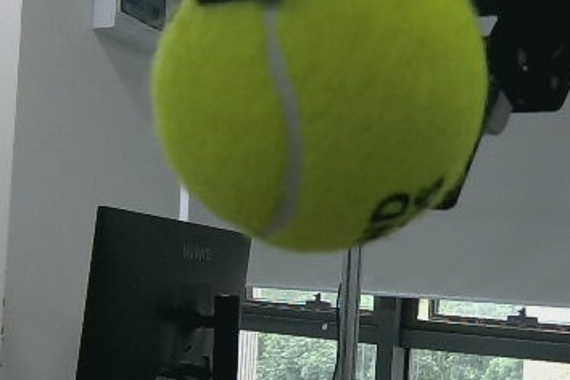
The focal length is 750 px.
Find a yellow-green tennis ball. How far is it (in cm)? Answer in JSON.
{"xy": [322, 103], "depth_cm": 13.6}
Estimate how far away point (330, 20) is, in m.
0.13
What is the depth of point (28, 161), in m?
2.23
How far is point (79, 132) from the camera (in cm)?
241.4
